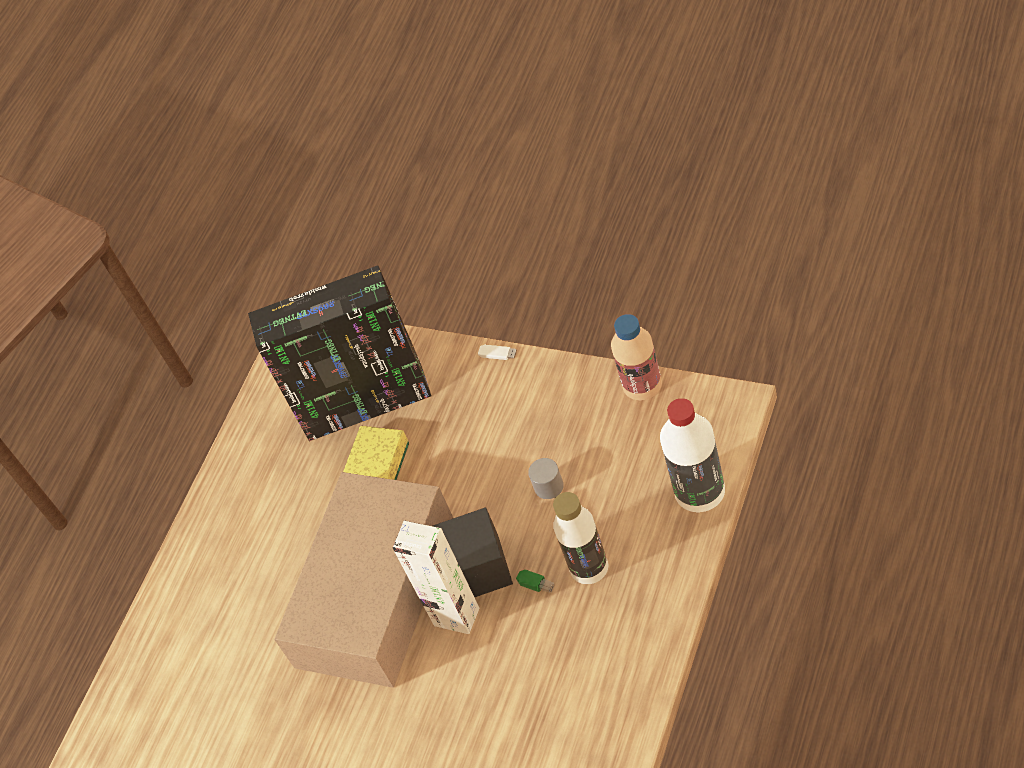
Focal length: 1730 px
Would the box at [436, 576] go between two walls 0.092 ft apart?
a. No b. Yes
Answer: a
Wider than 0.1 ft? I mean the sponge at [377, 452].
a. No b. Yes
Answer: b
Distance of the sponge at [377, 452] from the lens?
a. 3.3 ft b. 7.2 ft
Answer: b
